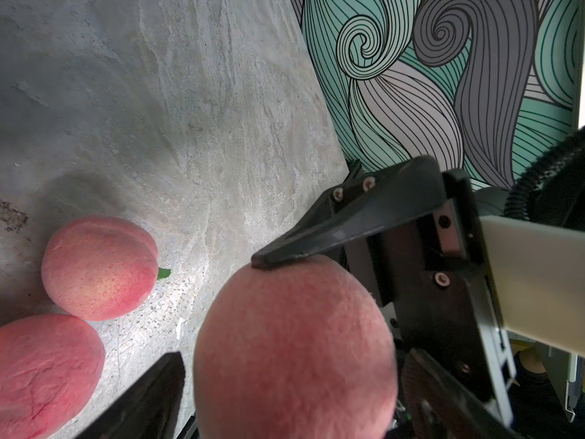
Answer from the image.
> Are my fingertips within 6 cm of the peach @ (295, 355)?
Yes.
